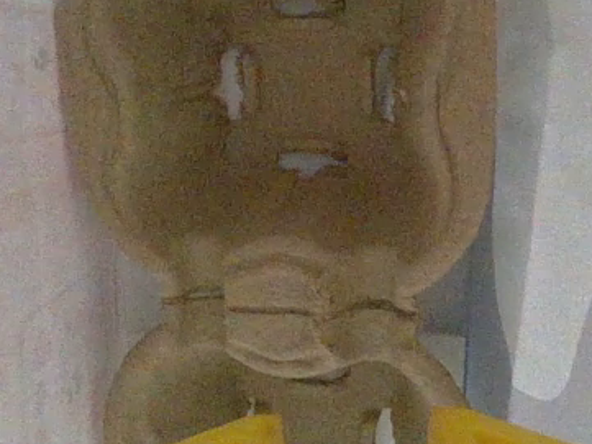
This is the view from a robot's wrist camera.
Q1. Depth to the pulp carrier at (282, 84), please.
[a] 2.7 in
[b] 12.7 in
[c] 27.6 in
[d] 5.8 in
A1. [d]

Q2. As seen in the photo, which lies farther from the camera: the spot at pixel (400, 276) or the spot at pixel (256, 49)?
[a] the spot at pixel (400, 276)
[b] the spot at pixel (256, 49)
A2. [b]

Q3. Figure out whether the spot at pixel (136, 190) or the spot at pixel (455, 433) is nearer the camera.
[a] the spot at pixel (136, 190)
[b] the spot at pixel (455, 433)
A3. [b]

